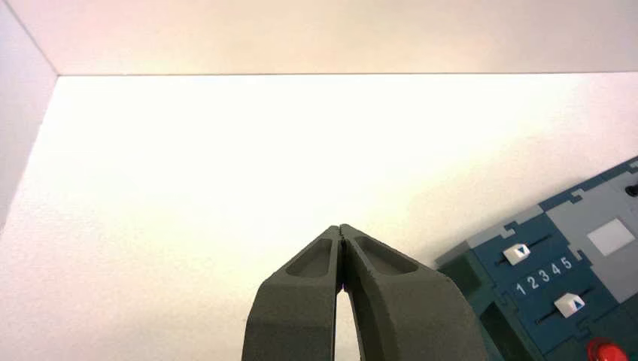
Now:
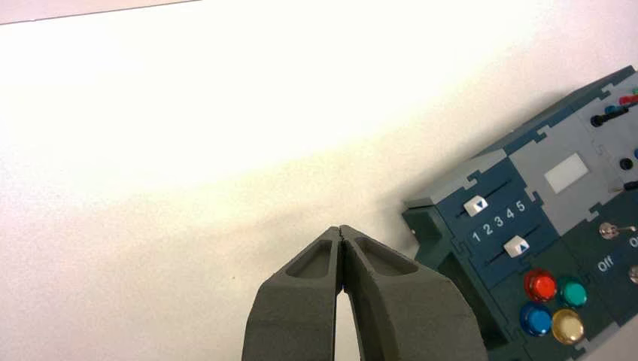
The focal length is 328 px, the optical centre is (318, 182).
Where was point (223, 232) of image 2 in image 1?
[241, 269]
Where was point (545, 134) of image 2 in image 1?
[580, 196]
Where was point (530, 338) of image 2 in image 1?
out of view
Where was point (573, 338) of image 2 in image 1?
out of view
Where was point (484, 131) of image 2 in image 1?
[514, 204]
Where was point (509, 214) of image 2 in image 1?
[555, 270]
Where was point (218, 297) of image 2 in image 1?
[222, 341]
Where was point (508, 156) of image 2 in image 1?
[544, 211]
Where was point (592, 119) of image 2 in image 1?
[627, 188]
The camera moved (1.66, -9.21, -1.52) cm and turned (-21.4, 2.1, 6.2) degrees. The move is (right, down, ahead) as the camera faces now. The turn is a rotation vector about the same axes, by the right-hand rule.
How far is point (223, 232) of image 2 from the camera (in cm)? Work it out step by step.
Same point in image 1: (241, 269)
Lens distortion: small
Corrected for the turn = (241, 269) rotated by (21.4, -2.1, -6.2) degrees = (234, 153)
Disparity in y = 153 - 232 = -79 px
Pixels from centre = 153 - 182 = -29 px
Depth = (focal length * move down - pixels from centre * move ahead) / disparity = (328 * (-9.21) - (-29) * (-1.52)) / (-79) = (-3020.88 - 44.08) / (-79) = -3064.96 / (-79) = 38.8 cm
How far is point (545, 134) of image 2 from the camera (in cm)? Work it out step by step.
Same point in image 1: (580, 196)
Lens distortion: small
Corrected for the turn = (580, 196) rotated by (21.4, -2.1, -6.2) degrees = (572, 41)
Disparity in y = 41 - 134 = -93 px
Pixels from centre = 41 - 182 = -141 px
Depth = (focal length * move down - pixels from centre * move ahead) / disparity = (328 * (-9.21) - (-141) * (-1.52)) / (-93) = (-3020.88 - 214.32) / (-93) = -3235.2 / (-93) = 34.8 cm
